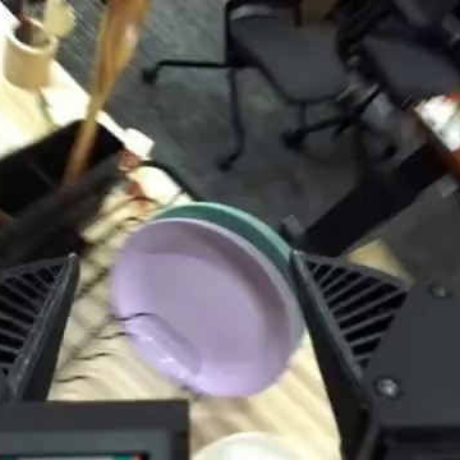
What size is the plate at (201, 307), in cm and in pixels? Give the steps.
Real span: about 17.5 cm
Edge pixels: (118, 259), (291, 353)
Span in the image = sqrt((291 - 118)^2 + (353 - 259)^2) = 197 px
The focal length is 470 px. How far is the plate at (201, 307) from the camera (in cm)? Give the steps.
Depth = focal length * real span / span in the image = 470 * 17.5 / 197 = 41.8 cm
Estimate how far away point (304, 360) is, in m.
0.528
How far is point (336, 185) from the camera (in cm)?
225.3
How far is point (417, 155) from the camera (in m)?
1.383
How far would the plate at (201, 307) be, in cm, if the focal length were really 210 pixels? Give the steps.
Depth = focal length * real span / span in the image = 210 * 17.5 / 197 = 18.7 cm
